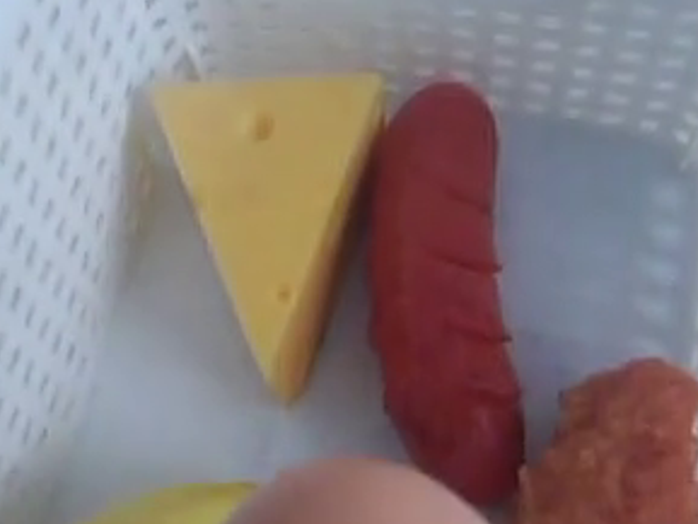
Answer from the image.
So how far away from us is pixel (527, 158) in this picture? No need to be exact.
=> About 28 cm
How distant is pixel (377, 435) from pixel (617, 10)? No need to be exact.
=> About 10 cm
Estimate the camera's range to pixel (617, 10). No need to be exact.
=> About 24 cm
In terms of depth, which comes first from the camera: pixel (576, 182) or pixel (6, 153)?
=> Pixel (6, 153)
